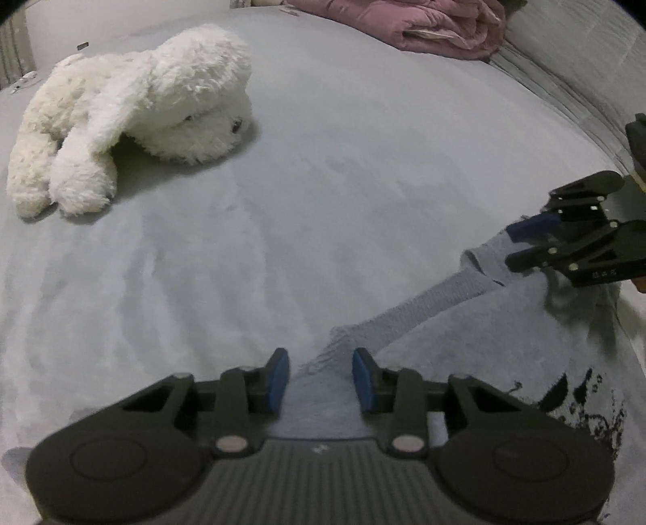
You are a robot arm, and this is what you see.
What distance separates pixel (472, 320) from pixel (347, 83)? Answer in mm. 374 millimetres
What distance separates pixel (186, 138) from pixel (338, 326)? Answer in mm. 194 millimetres
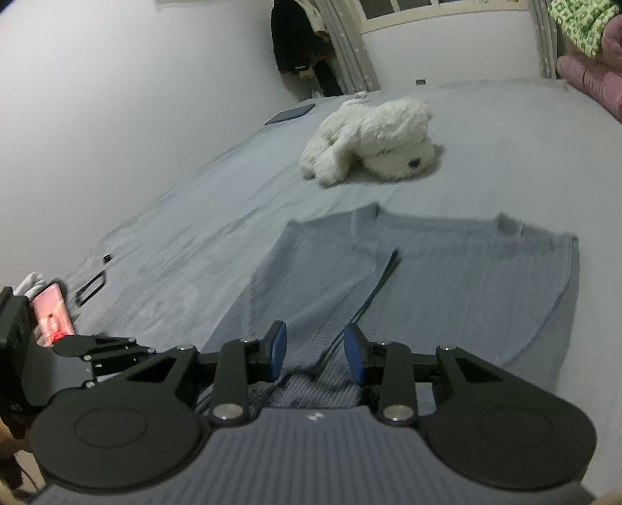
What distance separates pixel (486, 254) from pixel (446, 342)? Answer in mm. 102 millimetres
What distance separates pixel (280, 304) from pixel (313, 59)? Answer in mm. 2270 millimetres
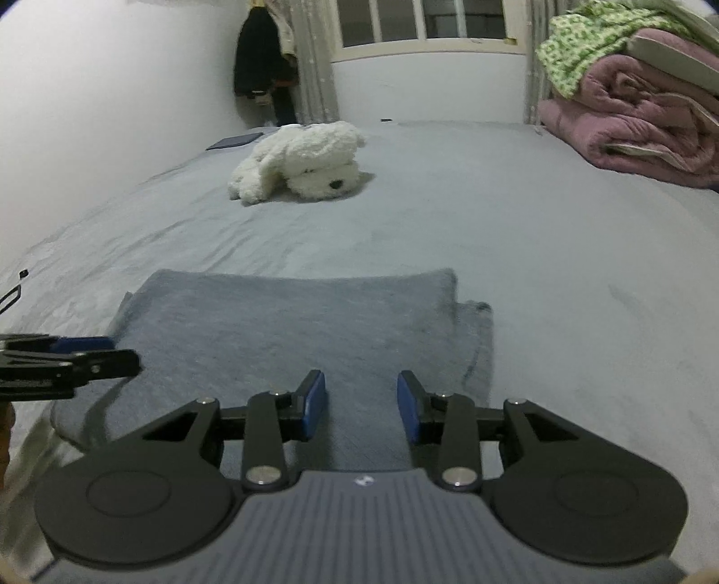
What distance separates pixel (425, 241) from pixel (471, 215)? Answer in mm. 91 millimetres
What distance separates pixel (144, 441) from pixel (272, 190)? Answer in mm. 525 millimetres
